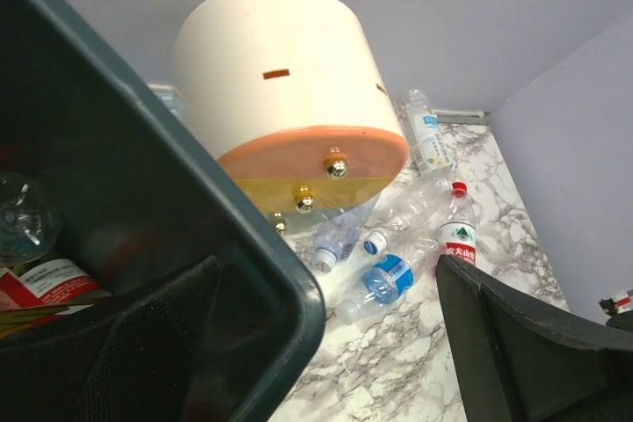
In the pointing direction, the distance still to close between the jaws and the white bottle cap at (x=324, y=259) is 7.9 in.
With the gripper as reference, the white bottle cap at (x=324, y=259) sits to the left.
